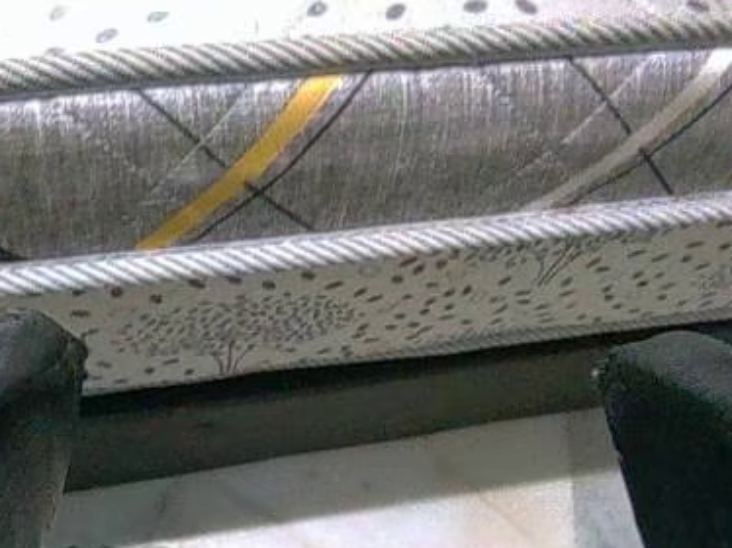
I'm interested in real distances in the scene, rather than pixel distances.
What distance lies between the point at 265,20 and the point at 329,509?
430 millimetres

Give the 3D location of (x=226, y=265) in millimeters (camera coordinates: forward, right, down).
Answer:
(280, -50, -3)

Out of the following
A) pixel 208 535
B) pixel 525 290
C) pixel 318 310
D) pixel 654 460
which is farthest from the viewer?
pixel 208 535

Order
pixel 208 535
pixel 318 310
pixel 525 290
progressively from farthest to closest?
pixel 208 535, pixel 525 290, pixel 318 310

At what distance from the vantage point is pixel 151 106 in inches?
9.37

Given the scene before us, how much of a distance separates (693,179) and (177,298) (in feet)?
0.66

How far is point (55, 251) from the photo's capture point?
0.26 metres

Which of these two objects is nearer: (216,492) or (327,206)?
(327,206)

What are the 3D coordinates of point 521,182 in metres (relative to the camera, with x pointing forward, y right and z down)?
(0.298, 0.055, -0.032)

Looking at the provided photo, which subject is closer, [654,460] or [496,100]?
[654,460]

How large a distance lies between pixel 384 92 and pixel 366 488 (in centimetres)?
41.9

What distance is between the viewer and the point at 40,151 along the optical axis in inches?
9.15

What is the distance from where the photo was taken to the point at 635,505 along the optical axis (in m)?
0.10

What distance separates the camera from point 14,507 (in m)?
0.07

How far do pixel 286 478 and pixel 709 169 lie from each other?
15.42 inches

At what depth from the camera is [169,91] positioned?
0.24 metres

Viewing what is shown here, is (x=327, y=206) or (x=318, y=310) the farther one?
(x=318, y=310)

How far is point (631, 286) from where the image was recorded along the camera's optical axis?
387mm

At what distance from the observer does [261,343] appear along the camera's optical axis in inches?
13.92

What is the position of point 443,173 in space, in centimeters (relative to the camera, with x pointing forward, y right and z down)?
(28.4, 2.6, -3.4)

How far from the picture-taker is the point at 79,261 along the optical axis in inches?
10.27

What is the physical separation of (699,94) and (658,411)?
0.23 m

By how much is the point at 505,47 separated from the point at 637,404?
7.77 inches
